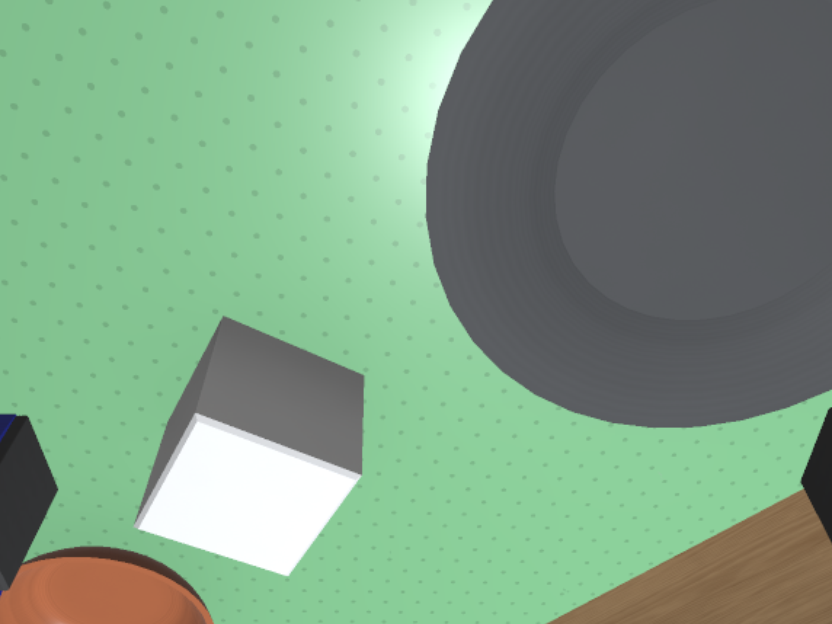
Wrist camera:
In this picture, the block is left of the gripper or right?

left

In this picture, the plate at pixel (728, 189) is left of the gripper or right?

right

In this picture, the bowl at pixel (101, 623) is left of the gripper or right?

left

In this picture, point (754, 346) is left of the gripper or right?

right

